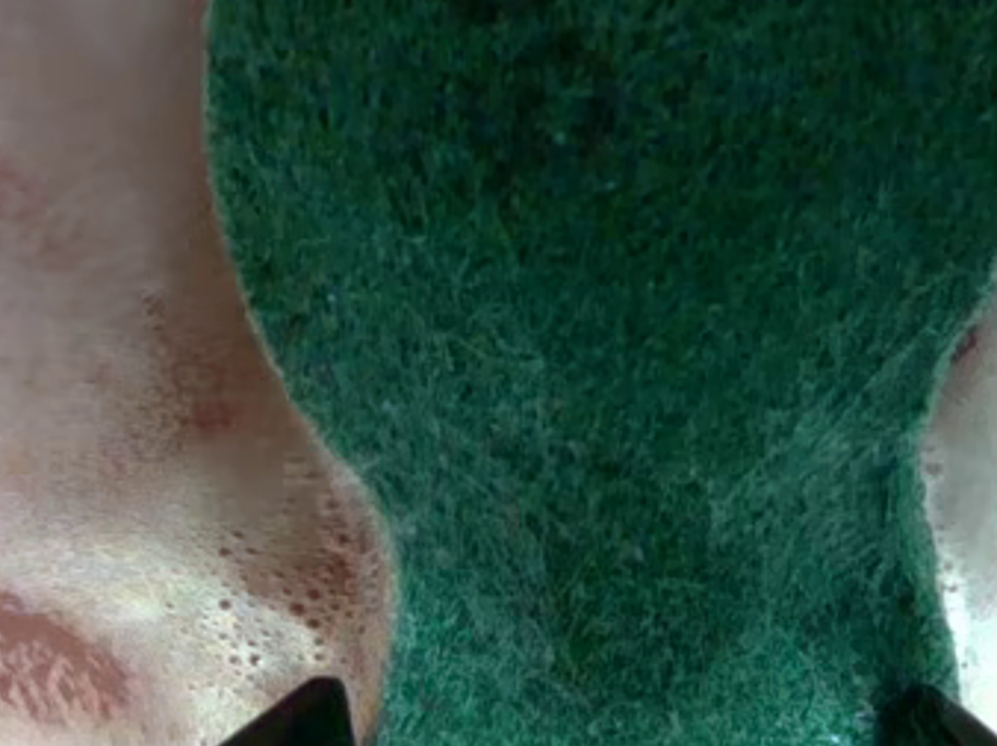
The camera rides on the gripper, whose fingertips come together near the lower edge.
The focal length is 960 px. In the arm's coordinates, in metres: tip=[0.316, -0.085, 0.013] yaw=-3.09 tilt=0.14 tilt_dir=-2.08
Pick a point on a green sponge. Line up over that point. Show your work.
Green sponge: at (656, 113)
Going straight down, the gripper lands at: (608, 726)
Error right in the picture ≈ 0.003 m
Error up in the picture ≈ 0.059 m
Picture right, in the arm's axes = (cos(yaw), sin(yaw)) = (cos(-3.09), sin(-3.09)) = (-0.999, -0.052)
Picture up, in the arm's axes = (-sin(yaw), cos(yaw)) = (0.052, -0.999)
Move = error right · picture right + error up · picture up = 0.003 · (-0.999, -0.052) + 0.059 · (0.052, -0.999) = (0.000, -0.059) m
Target = tip + move = (0.316, -0.085) + (0.000, -0.059) = (0.316, -0.144) m
Length of the move = √(0.000² + (-0.059)²) = 0.059 m
Lined up before moving (within 0.02 m)? 0.059 ≥ 0.02, so no
